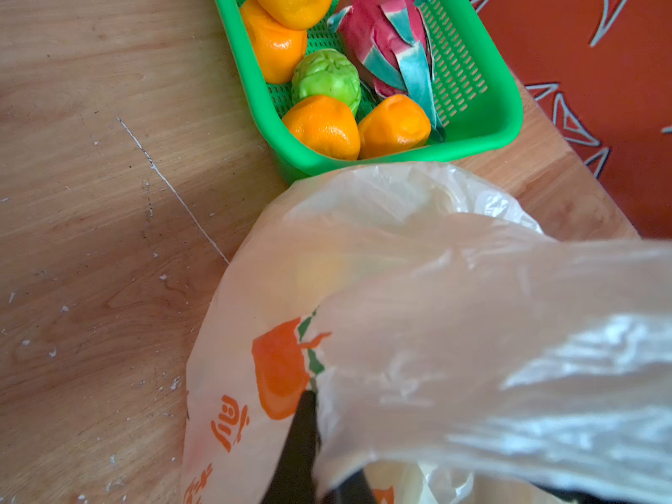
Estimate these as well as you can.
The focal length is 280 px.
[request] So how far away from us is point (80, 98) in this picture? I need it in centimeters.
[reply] It's about 23.1cm away.
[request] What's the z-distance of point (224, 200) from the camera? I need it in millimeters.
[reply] 252mm.
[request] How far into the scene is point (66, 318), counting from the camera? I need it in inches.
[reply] It's roughly 7.4in from the lens.
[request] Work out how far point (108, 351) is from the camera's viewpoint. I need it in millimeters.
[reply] About 192mm from the camera.
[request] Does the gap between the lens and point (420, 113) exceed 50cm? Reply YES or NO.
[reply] NO
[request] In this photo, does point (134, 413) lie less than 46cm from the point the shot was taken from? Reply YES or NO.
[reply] YES
